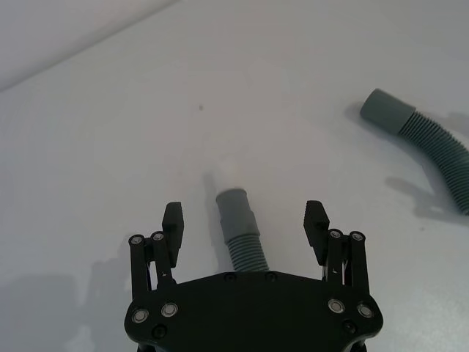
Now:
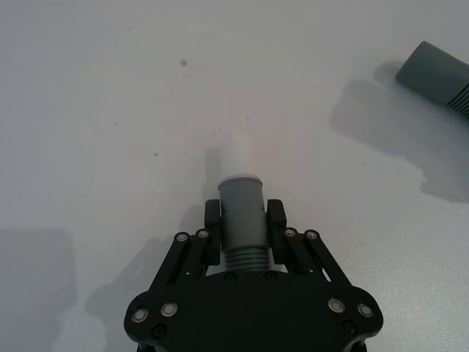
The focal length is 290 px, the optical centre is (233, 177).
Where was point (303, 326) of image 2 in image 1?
on the gripper
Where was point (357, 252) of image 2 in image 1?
hidden
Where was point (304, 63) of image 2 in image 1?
[291, 105]
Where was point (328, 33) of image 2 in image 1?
[310, 82]
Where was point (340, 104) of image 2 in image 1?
[318, 134]
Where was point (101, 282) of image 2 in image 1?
hidden
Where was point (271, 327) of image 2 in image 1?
on the gripper
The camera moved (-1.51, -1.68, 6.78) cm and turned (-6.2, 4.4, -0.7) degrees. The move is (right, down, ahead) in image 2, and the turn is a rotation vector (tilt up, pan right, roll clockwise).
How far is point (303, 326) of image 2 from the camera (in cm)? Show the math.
Same point in image 1: it moves with the camera, so can't triangulate
Depth ≈ 9.5 cm
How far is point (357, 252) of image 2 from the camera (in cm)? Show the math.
Same point in image 1: hidden, so can't triangulate
Depth ≈ 16.4 cm
